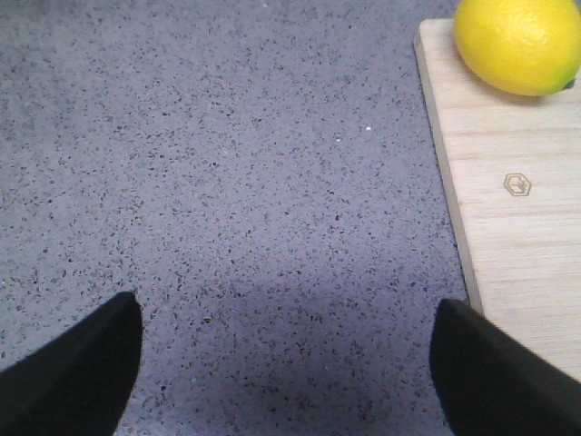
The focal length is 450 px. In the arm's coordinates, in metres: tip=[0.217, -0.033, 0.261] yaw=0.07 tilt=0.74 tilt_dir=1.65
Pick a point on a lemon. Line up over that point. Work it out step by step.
Lemon: pixel (519, 44)
Spot straight below the gripper: (281, 357)
Error right in the image ~ 0.135 m
Error up in the image ~ 0.176 m
Image right, in the arm's axes = (cos(yaw), sin(yaw)) = (cos(0.07), sin(0.07)) = (0.998, 0.070)
Image up, in the arm's axes = (-sin(yaw), cos(yaw)) = (-0.070, 0.998)
Move = error right * image right + error up * image up = 0.135 * (0.998, 0.070) + 0.176 * (-0.070, 0.998) = (0.122, 0.185) m
Target = tip + move = (0.217, -0.033) + (0.122, 0.185) = (0.339, 0.152) m
Distance to move = sqrt(0.122**2 + 0.185**2) = 0.222 m
Lined up before moving (within 0.02 m)? 0.222 >= 0.02, so no
